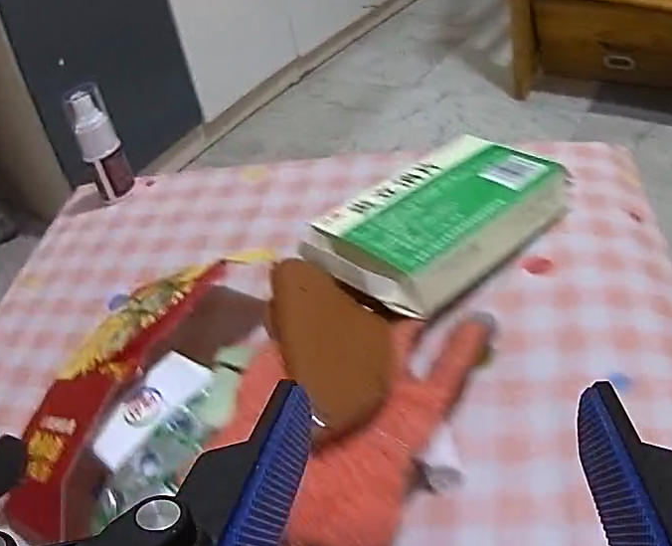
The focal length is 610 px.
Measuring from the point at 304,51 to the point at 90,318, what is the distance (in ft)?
4.57

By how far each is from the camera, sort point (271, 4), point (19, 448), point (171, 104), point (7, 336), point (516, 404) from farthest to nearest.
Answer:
1. point (271, 4)
2. point (171, 104)
3. point (7, 336)
4. point (516, 404)
5. point (19, 448)

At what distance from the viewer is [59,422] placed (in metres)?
0.26

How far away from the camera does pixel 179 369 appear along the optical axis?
0.27 meters

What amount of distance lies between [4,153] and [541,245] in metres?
1.26

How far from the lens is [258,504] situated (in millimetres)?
90

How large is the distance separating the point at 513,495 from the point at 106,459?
0.17m

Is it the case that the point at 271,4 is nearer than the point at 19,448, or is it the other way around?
the point at 19,448

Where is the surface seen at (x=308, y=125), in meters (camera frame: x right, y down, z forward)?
(-0.070, -0.344, 1.421)

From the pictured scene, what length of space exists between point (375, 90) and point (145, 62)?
23.28 inches

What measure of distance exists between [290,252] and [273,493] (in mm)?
286

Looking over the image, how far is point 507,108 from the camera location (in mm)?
1303

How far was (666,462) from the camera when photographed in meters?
0.08

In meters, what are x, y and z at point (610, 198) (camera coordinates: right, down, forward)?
(0.176, -0.048, 0.365)

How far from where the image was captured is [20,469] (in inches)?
7.07

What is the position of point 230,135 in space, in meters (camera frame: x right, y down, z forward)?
(-0.265, -0.330, 1.463)

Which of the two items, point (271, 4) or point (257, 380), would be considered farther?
point (271, 4)

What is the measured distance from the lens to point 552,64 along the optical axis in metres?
1.35

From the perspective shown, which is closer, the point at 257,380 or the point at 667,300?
the point at 257,380

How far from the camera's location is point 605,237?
334 millimetres

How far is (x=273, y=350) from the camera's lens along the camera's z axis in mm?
255

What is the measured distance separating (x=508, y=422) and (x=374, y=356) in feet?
0.22

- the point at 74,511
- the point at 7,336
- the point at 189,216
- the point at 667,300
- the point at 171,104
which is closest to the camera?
the point at 74,511
